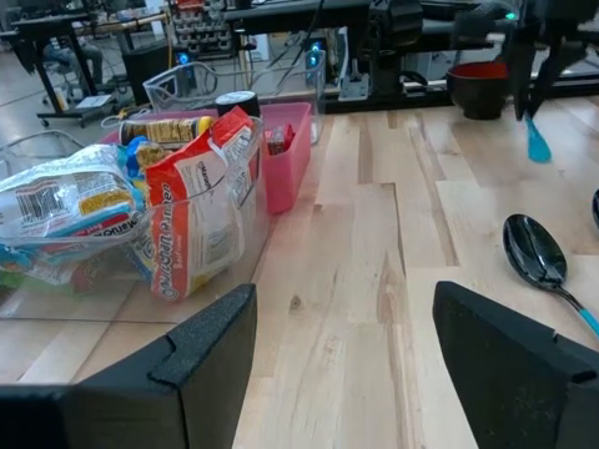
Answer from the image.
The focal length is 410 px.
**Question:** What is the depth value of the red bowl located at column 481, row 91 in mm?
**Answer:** 567 mm.

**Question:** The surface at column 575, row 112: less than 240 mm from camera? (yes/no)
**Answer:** No.

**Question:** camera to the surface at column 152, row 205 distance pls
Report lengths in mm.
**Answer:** 261 mm.

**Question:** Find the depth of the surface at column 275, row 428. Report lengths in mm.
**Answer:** 223 mm.

